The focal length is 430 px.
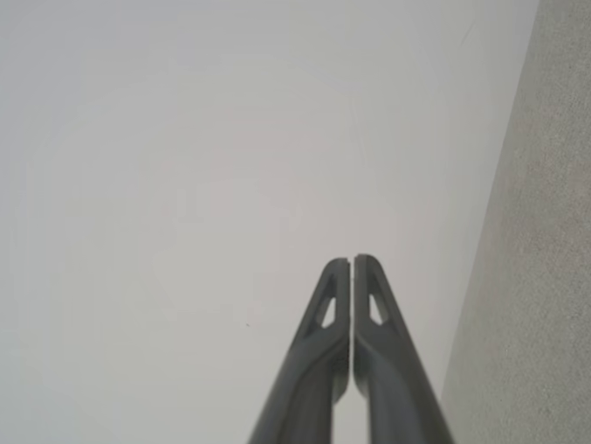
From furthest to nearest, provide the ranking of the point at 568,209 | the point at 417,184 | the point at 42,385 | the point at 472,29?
the point at 42,385 → the point at 417,184 → the point at 472,29 → the point at 568,209

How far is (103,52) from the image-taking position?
53.7 centimetres

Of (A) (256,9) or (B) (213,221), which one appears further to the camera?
(B) (213,221)

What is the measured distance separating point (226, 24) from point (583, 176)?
16.93 inches

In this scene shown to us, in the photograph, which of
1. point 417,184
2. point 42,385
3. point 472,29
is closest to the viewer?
point 472,29

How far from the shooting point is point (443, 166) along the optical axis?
590mm

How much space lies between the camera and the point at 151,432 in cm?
89.4

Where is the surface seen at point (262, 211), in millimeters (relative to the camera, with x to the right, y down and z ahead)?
(-48, -16, 644)

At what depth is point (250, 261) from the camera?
0.683m

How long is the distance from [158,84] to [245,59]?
115mm

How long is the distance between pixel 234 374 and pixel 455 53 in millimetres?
628

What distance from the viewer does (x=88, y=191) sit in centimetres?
63.8

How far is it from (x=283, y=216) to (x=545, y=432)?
438 millimetres

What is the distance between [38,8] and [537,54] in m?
0.540

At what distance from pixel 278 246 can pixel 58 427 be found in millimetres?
605

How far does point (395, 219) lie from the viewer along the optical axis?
0.639 meters

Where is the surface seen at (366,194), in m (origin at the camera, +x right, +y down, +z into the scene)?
(0.103, -0.040, 0.622)

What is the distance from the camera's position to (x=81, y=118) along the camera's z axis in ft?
1.914

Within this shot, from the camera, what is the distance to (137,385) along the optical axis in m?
0.829

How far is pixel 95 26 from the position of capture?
521 mm

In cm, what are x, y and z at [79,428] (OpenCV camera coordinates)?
(-41.5, 39.8, 89.9)

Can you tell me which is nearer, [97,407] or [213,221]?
[213,221]
